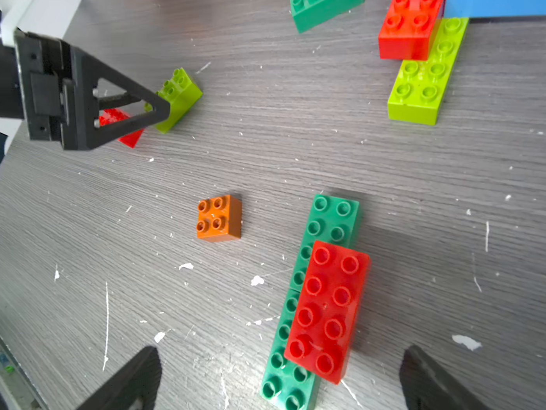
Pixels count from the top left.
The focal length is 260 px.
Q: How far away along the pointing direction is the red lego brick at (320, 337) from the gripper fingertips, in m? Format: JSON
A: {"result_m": 0.036}
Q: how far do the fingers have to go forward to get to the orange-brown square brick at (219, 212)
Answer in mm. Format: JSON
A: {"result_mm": 131}
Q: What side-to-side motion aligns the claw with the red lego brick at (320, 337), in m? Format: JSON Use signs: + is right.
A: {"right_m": 0.019}
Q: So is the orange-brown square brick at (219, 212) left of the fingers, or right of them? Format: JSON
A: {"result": "left"}
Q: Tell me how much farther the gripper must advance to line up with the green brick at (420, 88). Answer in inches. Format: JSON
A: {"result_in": 4.9}
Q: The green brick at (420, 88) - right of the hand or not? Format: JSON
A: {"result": true}
